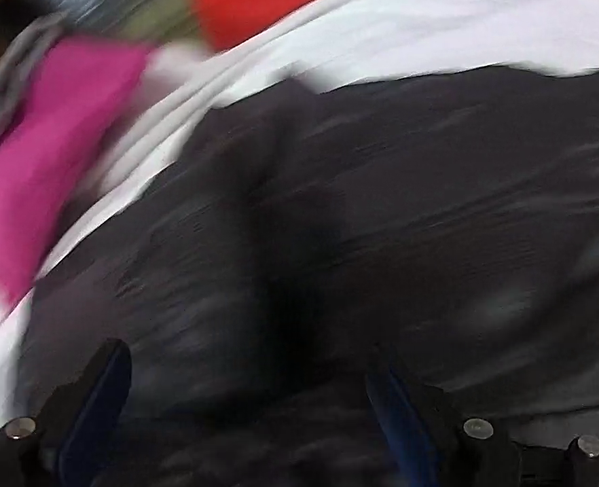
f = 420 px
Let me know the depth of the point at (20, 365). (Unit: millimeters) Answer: Roughly 296mm from the viewpoint.
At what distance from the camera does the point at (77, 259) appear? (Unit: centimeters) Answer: Maybe 39.0cm.
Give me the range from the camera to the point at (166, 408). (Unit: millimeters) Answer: Its depth is about 191mm.
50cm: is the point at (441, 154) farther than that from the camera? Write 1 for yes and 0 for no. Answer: 0
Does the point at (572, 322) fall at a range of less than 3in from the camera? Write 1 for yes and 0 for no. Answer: 0
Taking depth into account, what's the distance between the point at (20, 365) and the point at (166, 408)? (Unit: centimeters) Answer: Approximately 20.6cm.
